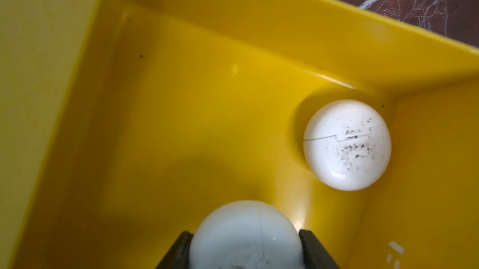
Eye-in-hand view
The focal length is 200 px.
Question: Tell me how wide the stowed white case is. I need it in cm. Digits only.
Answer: 4.7

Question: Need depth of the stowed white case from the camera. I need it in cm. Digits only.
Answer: 10.9

